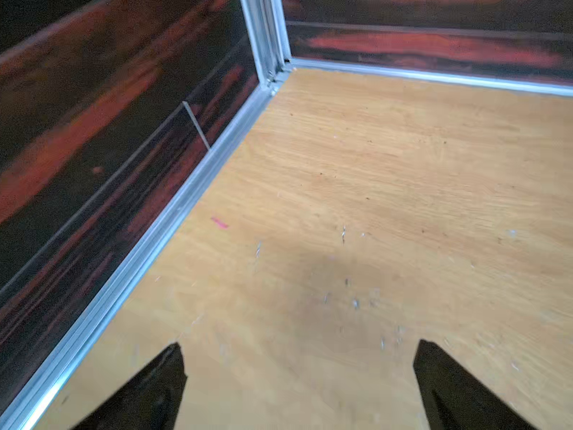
Question: Next, the distance between the surface at 203,225 and the surface at 218,33.
Answer: 251 millimetres.

Question: Tell me if the surface at 436,196 is farther away than the surface at 203,225. (yes/no)
Answer: No.

Question: distance camera the surface at 218,33
Answer: 335 millimetres.

Question: What's the 3D distance the surface at 495,263 to the surface at 95,184?
Answer: 389 millimetres.

